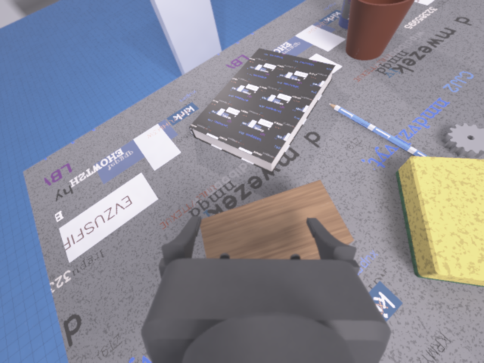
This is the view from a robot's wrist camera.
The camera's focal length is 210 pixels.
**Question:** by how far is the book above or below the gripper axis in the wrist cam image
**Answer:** 5.5 centimeters up

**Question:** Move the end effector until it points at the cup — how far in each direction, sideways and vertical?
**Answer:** 17.2 centimeters right, then 15.5 centimeters up

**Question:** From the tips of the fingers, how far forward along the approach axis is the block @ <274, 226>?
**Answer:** 1.4 centimeters

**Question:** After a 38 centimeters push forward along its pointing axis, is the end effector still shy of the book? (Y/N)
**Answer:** N

